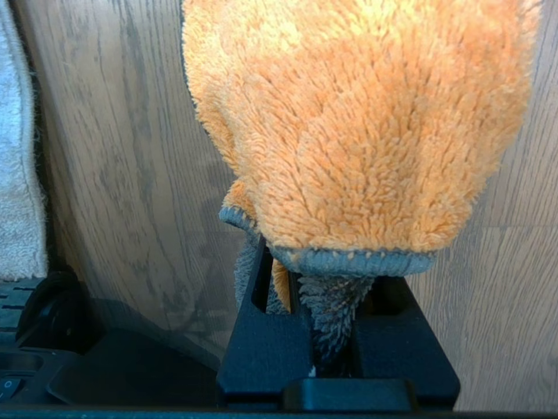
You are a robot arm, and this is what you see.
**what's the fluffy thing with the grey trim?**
an orange and grey cloth

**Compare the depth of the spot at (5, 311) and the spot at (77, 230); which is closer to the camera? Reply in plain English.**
The spot at (5, 311) is closer.

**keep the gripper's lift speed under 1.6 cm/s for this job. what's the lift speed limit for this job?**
the lift speed limit is 1.6 cm/s.

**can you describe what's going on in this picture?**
a black gripper is holding a fluffy orange and grey cloth above a wood-grain surface. there's a pale fabric item at the left edge, with some dark equipment below it in the lower left corner.

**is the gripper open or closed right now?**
it looks closed on the fabric it's holding.

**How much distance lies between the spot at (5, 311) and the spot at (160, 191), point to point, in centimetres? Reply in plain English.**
Looks like 21.8 cm.

